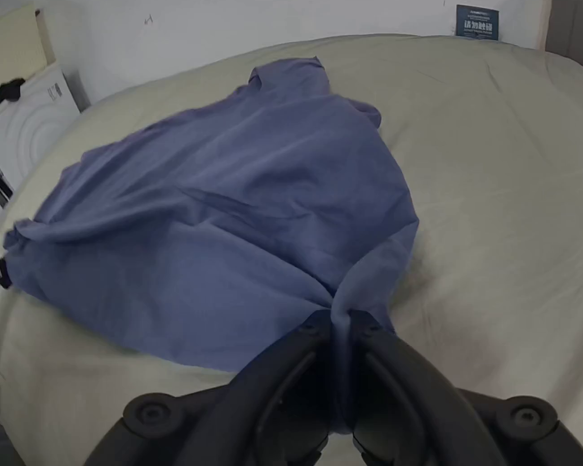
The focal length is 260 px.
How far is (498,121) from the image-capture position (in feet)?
0.68

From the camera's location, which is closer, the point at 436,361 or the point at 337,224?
the point at 436,361

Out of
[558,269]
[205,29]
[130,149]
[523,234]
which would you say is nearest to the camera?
[558,269]

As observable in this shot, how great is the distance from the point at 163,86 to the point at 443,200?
2.820ft

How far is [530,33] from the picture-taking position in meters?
0.44

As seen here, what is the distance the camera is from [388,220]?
16.3cm

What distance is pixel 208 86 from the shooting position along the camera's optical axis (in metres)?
0.50

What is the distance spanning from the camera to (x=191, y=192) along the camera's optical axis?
0.735 feet

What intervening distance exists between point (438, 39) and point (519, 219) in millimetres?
697

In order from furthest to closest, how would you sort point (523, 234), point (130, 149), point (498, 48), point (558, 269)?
point (498, 48)
point (130, 149)
point (523, 234)
point (558, 269)

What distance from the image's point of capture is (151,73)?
916 millimetres

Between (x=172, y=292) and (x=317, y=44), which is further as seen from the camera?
(x=317, y=44)

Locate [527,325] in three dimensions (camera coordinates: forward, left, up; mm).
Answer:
(98, -132, -61)

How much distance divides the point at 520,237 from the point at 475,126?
0.15 meters

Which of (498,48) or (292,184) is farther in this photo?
(498,48)

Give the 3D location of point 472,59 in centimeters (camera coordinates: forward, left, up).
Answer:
(34.7, -35.9, 35.7)

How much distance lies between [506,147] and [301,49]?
61.6cm

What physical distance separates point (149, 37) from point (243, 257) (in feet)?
3.90

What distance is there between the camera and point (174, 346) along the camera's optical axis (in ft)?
0.51

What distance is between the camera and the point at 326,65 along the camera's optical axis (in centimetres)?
42.7

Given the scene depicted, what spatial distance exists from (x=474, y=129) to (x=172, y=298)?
1.057 feet

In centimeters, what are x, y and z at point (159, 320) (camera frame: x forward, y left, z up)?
(16.6, 9.6, -6.3)

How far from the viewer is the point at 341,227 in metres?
0.17
